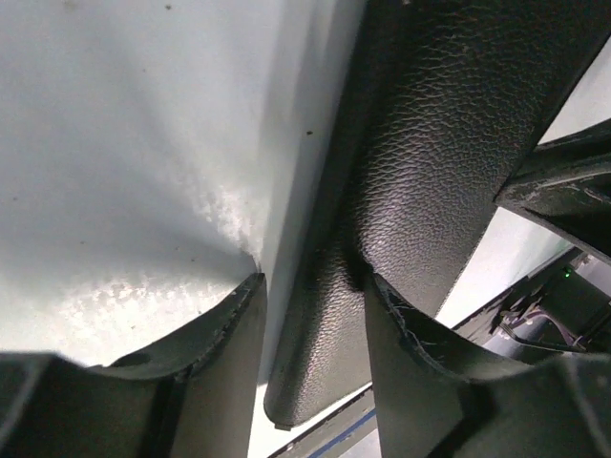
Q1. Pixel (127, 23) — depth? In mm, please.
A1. 78 millimetres.

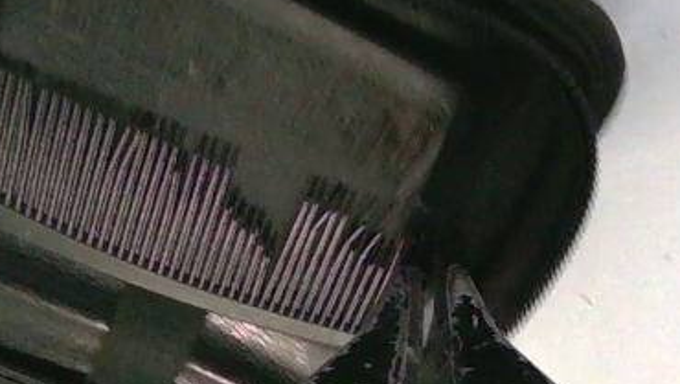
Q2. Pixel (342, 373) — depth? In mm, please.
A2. 93 millimetres.

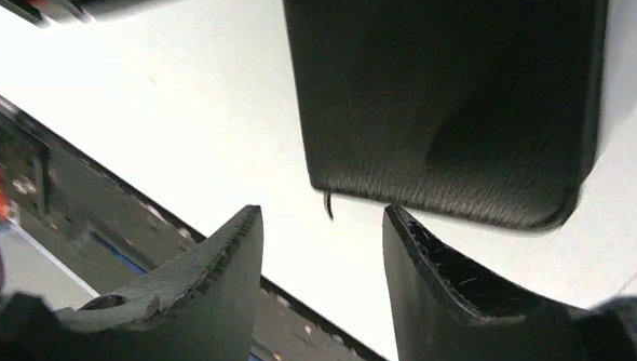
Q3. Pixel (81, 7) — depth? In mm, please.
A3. 149 millimetres.

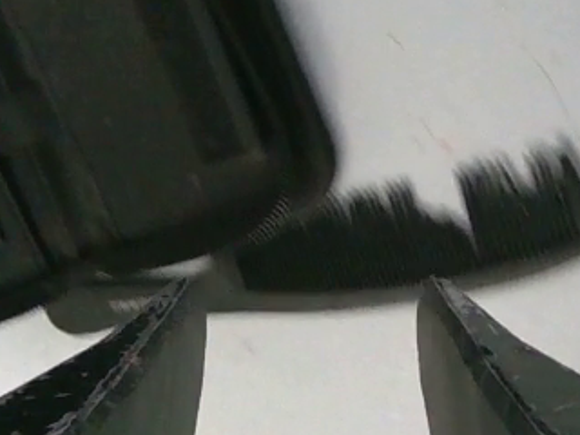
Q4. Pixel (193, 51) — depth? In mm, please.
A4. 224 millimetres.

